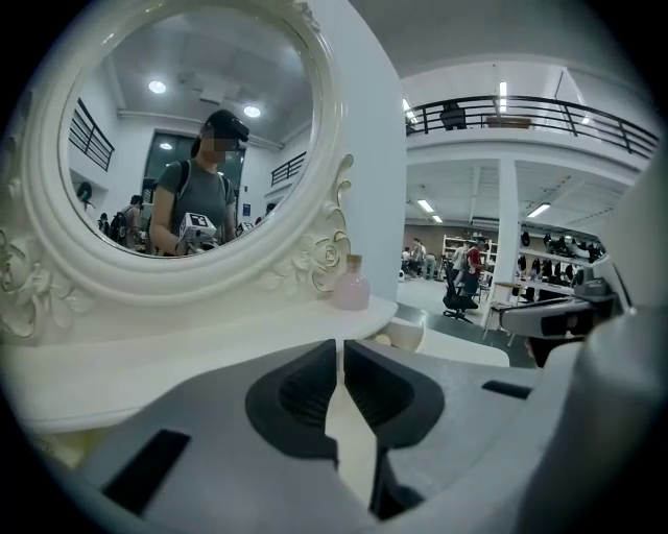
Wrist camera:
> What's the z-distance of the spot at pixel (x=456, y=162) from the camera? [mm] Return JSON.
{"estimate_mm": 1834}
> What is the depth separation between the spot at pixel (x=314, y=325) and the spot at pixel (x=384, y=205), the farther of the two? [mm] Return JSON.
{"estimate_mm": 322}
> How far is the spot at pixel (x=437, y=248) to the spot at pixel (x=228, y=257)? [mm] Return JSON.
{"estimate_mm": 5249}
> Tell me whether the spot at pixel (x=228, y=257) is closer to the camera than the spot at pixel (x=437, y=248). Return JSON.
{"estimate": true}
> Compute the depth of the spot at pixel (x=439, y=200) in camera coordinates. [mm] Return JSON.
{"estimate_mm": 3830}
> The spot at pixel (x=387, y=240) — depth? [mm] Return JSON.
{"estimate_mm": 609}
